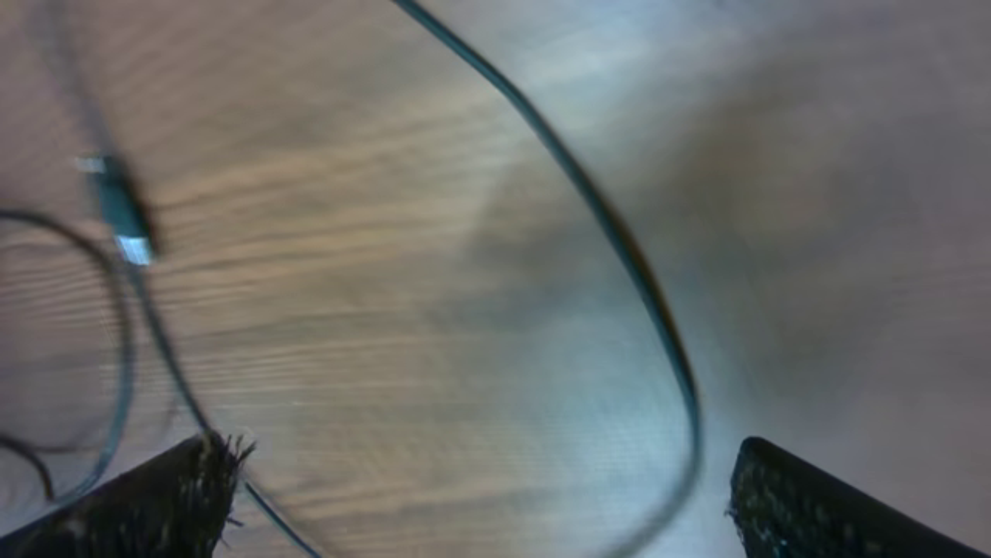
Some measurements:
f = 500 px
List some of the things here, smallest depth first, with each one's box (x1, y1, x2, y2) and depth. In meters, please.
1. black cable: [393, 0, 703, 555]; 0.175 m
2. black cable connector: [76, 155, 155, 267]; 0.234 m
3. black cable: [125, 265, 321, 558]; 0.264 m

